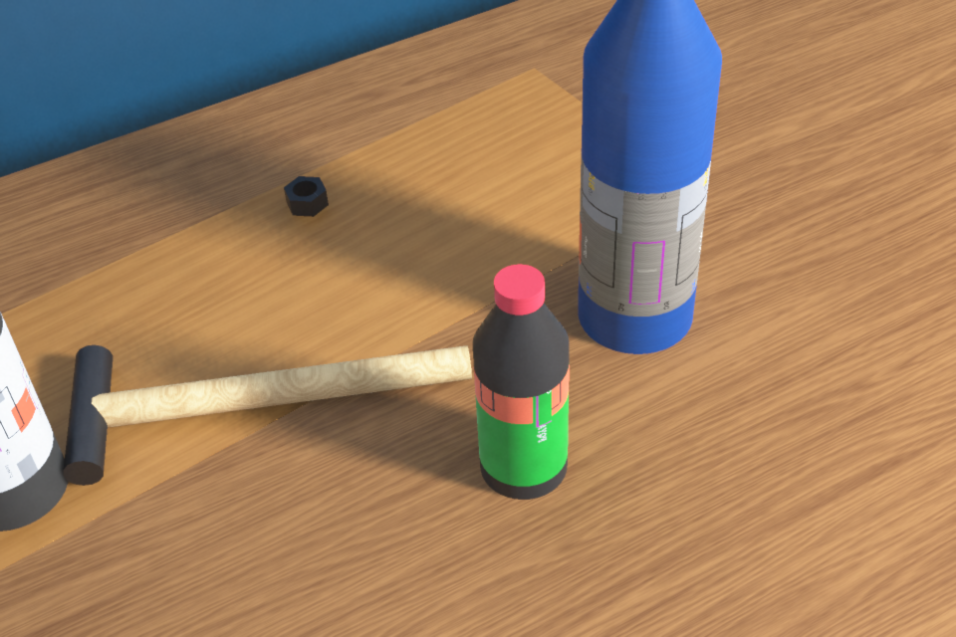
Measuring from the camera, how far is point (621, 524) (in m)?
0.84

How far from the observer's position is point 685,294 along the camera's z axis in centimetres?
92.0

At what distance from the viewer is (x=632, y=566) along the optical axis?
32.15 inches

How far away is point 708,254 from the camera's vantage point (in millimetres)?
1019

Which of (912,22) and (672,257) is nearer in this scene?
(672,257)

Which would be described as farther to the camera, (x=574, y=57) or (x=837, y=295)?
(x=574, y=57)

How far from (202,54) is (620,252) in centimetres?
77.3

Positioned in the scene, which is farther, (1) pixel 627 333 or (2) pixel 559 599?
(1) pixel 627 333

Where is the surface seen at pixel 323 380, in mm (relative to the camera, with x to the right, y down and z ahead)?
(-111, 45, 909)

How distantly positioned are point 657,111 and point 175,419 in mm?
408

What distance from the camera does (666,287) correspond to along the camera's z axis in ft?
2.96

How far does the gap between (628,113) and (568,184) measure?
29.3 cm

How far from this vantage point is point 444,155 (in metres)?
1.12

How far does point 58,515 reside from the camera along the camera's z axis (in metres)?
0.86

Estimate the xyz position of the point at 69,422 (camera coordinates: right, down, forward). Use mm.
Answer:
(-288, 73, 895)

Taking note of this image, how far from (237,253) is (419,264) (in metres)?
0.15

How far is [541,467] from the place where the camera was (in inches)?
32.89
